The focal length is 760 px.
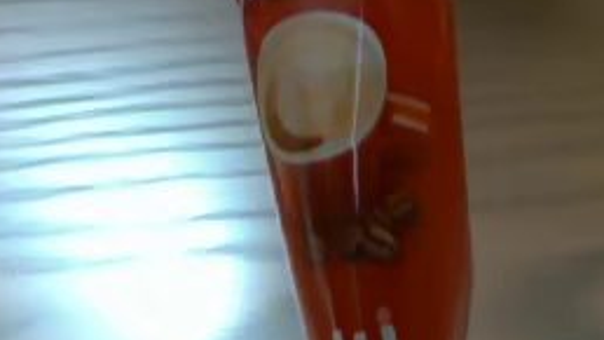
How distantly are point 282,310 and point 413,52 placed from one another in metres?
0.13

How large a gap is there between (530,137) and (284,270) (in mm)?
70

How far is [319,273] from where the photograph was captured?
83 mm

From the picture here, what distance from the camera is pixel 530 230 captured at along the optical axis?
19.5 centimetres

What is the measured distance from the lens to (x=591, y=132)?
0.603 ft

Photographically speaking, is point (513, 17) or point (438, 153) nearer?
point (438, 153)

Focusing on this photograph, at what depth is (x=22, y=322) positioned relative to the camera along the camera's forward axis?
0.642 ft

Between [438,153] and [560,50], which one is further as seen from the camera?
[560,50]

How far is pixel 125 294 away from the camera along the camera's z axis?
0.636 ft

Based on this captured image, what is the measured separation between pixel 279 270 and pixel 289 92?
11.5cm

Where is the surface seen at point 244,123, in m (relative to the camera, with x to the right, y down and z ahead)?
(-0.012, -0.010, 0.176)

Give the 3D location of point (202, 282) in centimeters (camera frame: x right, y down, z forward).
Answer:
(-2.5, 2.9, 19.4)

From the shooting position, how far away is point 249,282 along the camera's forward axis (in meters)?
0.20

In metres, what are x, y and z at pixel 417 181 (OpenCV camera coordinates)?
(0.013, 0.001, 0.083)

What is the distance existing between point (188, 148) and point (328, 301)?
0.10 m

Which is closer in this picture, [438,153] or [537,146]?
[438,153]

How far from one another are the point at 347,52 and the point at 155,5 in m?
0.09

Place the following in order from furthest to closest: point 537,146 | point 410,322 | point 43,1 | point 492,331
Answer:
1. point 492,331
2. point 537,146
3. point 43,1
4. point 410,322

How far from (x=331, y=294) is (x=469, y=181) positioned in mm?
113

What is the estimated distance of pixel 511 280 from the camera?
20.2cm

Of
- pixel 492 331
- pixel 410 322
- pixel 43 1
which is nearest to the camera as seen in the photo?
pixel 410 322

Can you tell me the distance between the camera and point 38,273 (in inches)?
7.46

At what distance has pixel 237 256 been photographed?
0.19m
